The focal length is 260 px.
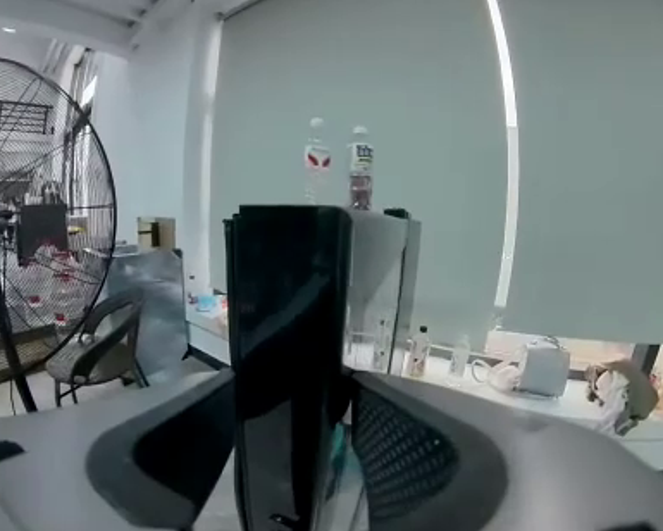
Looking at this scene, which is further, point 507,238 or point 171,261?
point 171,261

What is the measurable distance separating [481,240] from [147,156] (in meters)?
2.31

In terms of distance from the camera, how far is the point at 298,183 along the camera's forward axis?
4.518 ft

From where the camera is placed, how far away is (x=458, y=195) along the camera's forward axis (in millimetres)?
1054

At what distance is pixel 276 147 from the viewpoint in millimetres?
1397

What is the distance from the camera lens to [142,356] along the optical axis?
1.35 meters

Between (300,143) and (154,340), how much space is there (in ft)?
5.00

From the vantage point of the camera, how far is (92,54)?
291.5 cm

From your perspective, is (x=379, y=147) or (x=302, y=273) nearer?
(x=302, y=273)

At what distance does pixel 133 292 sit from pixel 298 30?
184.2cm

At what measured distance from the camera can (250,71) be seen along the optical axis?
4.548 ft

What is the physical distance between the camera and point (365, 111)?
115.1 centimetres

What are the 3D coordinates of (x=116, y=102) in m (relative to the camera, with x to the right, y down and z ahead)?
(-2.228, -1.717, 1.886)

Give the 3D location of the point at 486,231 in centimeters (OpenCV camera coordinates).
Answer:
(65.4, -13.3, 103.0)

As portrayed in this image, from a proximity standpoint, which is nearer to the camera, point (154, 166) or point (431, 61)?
point (431, 61)

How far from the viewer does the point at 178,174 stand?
58.83 inches

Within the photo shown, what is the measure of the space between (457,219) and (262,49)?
5.082ft

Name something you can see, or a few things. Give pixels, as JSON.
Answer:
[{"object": "black fridge door", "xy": [286, 387]}]
